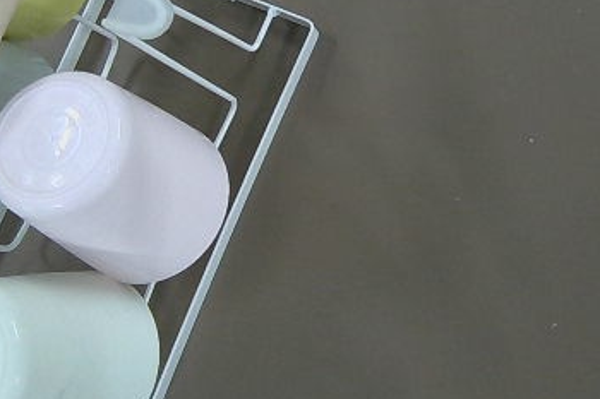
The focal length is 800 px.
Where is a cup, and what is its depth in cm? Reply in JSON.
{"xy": [90, 163], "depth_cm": 28.4}
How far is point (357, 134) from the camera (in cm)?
43.9
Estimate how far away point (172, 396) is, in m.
0.42
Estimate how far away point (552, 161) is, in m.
0.42
